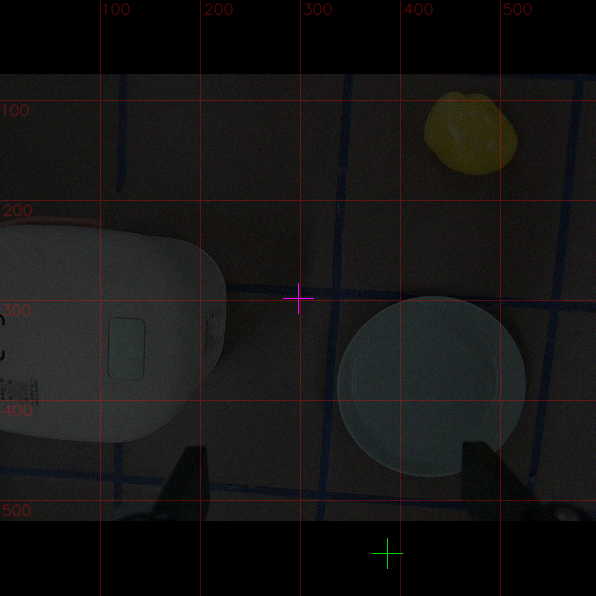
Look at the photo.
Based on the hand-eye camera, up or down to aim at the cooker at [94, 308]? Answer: up
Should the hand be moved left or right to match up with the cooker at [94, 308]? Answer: left
